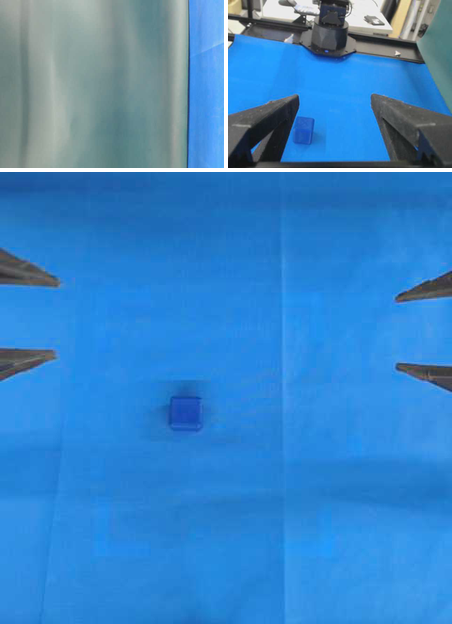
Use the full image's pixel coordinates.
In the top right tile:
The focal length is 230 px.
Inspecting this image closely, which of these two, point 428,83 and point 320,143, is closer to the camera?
point 320,143

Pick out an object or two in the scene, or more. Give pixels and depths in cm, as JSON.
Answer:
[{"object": "block", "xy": [303, 130], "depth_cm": 43.9}]

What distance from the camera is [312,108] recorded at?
559 mm

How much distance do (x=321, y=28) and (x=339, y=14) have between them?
75mm

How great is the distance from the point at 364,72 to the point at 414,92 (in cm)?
16.1

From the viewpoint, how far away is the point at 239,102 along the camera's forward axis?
530mm

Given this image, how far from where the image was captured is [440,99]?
673 mm

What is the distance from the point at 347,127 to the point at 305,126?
4.77 inches

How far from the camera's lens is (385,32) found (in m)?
1.184

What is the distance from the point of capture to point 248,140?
0.085 meters

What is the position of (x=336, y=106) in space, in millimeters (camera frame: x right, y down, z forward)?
(-7, 50, 578)

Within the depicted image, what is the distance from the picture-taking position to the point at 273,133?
12.7 centimetres

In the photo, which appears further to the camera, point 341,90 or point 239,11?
point 239,11

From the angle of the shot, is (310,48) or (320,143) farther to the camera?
(310,48)

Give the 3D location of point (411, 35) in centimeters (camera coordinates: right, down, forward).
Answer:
(92.4, -66.0, 288.9)

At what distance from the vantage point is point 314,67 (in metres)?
0.695

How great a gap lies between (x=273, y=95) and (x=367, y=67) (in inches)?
12.70

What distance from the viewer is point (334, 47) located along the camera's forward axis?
76.7cm
